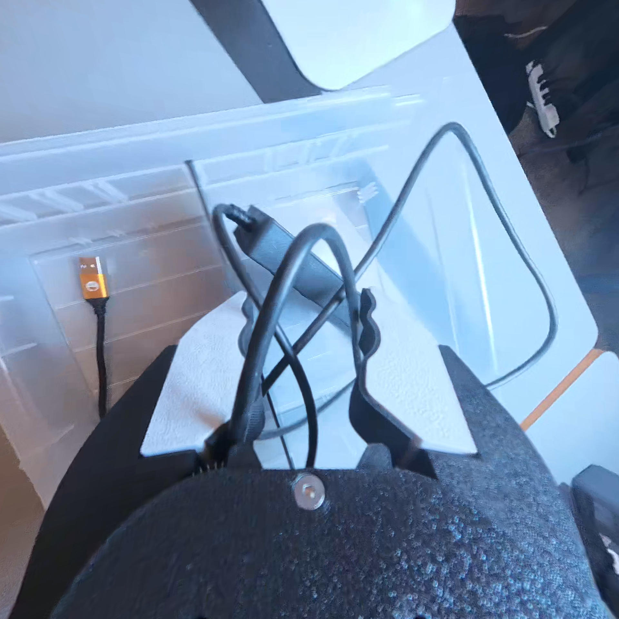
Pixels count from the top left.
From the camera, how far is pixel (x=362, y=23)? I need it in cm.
21.8cm

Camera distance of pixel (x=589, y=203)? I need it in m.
1.227m

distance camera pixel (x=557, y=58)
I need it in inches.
42.5in

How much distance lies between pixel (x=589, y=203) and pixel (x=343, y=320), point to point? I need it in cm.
171.3cm

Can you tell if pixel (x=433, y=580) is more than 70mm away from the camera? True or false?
False

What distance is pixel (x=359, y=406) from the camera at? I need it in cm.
7.5cm

